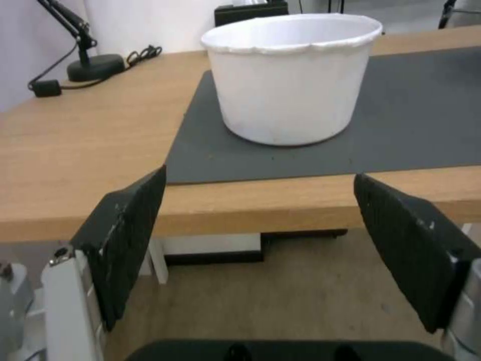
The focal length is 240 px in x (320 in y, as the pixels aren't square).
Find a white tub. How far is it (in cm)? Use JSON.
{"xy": [288, 71], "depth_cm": 25.2}
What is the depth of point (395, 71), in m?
0.486
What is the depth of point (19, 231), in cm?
26.6
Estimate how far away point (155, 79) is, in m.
0.591
